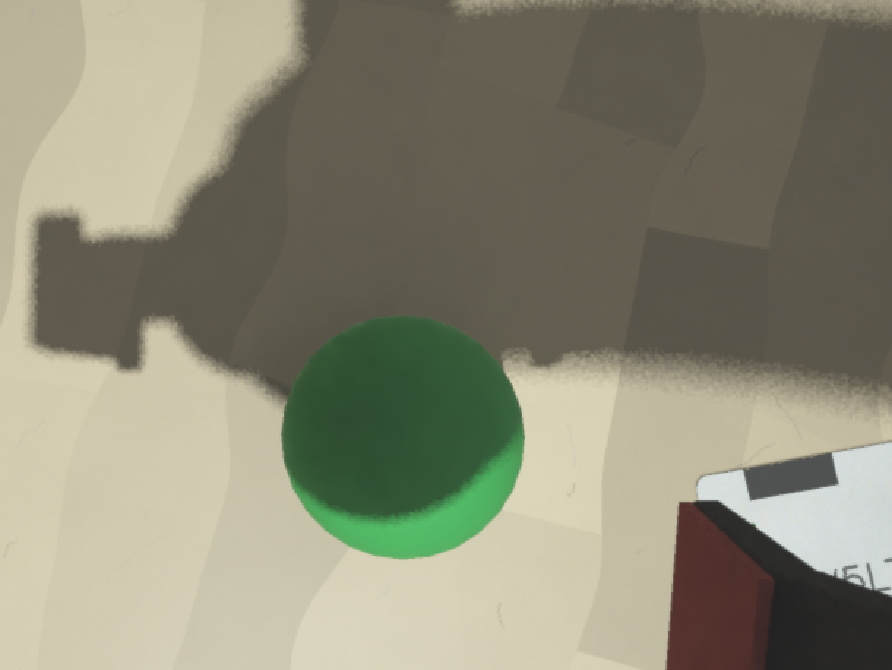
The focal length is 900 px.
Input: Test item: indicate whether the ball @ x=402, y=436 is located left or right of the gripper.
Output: right
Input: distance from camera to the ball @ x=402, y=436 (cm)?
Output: 17
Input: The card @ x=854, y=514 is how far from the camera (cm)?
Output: 22
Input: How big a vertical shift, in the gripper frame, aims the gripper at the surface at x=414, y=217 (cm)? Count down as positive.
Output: -4
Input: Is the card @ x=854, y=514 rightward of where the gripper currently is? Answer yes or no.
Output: Yes.
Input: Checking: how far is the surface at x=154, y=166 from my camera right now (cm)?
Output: 23
